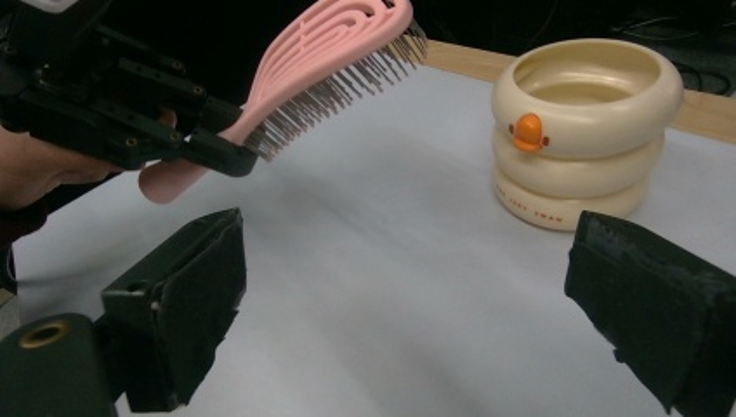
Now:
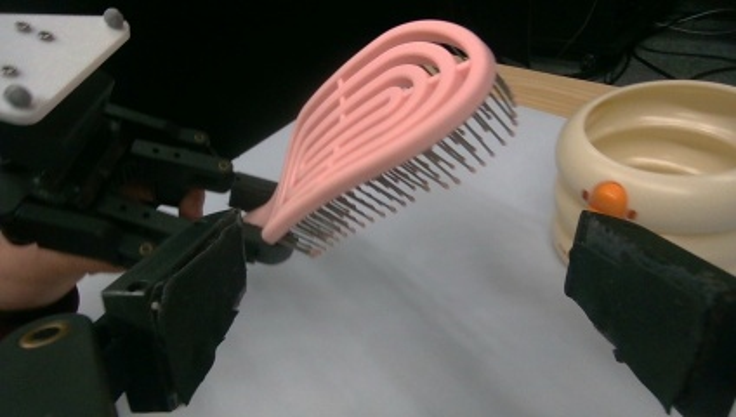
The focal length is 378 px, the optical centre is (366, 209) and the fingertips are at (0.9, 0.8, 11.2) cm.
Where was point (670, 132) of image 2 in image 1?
[587, 87]
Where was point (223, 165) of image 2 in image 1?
[197, 89]
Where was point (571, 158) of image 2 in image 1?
[502, 101]
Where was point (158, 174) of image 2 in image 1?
[141, 90]
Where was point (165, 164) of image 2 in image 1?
[147, 81]
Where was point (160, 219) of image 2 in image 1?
[143, 122]
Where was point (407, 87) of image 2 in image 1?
[351, 25]
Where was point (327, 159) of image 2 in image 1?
[287, 76]
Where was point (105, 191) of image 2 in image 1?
[96, 93]
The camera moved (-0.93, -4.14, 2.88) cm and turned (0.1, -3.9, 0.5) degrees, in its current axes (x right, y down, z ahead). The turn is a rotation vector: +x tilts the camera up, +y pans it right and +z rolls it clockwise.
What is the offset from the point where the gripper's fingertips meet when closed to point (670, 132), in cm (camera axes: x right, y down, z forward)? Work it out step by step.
Same point in image 1: (587, 87)
Lens distortion: small
Without the rotation = (587, 87) rotated by (-0.1, 3.9, -0.5) degrees = (622, 80)
Shift in y = 80 - 132 = -52 px
Pixels from centre = 80 - 209 = -129 px
Depth = (focal length · move down - pixels from centre · move ahead) / shift = (378 · (-4.14) - (-129) · 2.88) / (-52) = (-1564.92 - (-371.52)) / (-52) = -1193.4 / (-52) = 23.0 cm
Right of the camera ≈ 18.8 cm
Down from the camera ≈ -4.7 cm
From the fingertips = (right, down, depth) - fingertips = (18.8, -4.7, 23.0) - (0.9, 0.8, 11.2) = (17.9, -5.5, 11.8) cm
Would the fingertips close on that exact spot? no
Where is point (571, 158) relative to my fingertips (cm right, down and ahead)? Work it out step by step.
Same point in image 1: (502, 101)
Lens distortion: small
Without the rotation = (502, 101) rotated by (-0.1, 3.9, -0.5) degrees = (531, 97)
Shift in y = 97 - 158 = -61 px
Pixels from centre = 97 - 209 = -112 px
Depth = (focal length · move down - pixels from centre · move ahead) / shift = (378 · (-4.14) - (-112) · 2.88) / (-61) = (-1564.92 - (-322.56)) / (-61) = -1242.36 / (-61) = 20.4 cm
Right of the camera = (x - centre x) · depth / focal length = (571 - 366) · 20.4 / 378 = 11.1 cm
Down from the camera = (y - centre y) · depth / focal length = (158 - 209) · 20.4 / 378 = -2.8 cm
From the fingertips = (right, down, depth) - fingertips = (11.1, -2.8, 20.4) - (0.9, 0.8, 11.2) = (10.2, -3.6, 9.2) cm
Would the fingertips close on that exact spot? no
